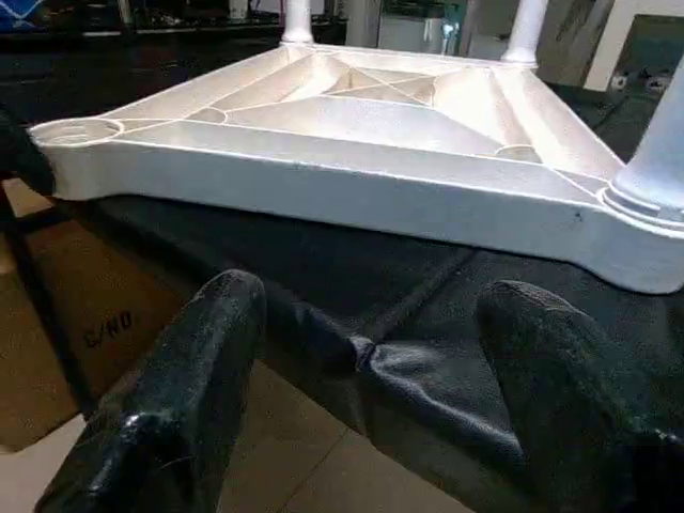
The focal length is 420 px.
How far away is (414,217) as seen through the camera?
24.8 centimetres

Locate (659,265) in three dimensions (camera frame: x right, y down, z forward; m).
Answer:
(0.153, 0.004, 0.207)

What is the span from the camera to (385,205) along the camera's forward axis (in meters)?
0.25

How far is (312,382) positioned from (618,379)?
14.3 cm

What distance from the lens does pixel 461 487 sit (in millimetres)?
158

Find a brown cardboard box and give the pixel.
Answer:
(97, 322)

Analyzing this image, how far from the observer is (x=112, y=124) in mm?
279

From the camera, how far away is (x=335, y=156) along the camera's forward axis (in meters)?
0.27

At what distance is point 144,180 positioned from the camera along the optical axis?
0.26m

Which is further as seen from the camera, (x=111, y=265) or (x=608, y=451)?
(x=111, y=265)

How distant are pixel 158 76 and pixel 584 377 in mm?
666

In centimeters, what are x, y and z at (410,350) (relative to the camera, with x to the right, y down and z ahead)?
(2.8, 3.7, 17.4)

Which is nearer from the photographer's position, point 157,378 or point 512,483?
point 157,378

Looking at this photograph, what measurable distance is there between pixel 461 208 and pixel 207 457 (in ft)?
0.69

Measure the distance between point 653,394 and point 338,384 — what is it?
0.427 ft

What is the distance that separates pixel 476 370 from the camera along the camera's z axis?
16.6 cm

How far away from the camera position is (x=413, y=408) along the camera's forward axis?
156mm

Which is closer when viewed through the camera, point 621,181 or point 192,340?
point 192,340
